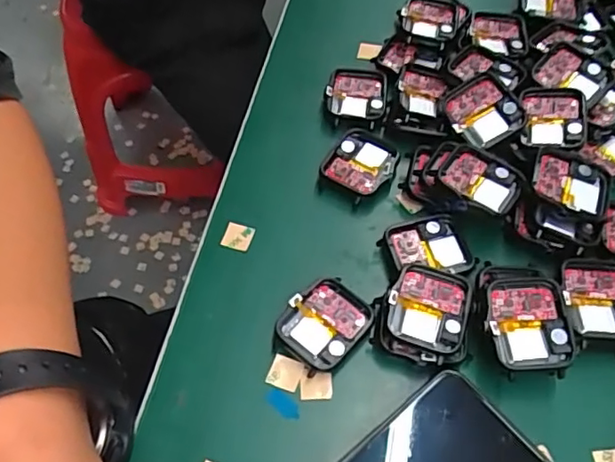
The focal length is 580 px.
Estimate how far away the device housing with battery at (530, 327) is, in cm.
26.8
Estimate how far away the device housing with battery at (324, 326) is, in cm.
28.8
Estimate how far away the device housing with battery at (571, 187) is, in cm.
31.0
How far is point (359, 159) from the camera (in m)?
0.34
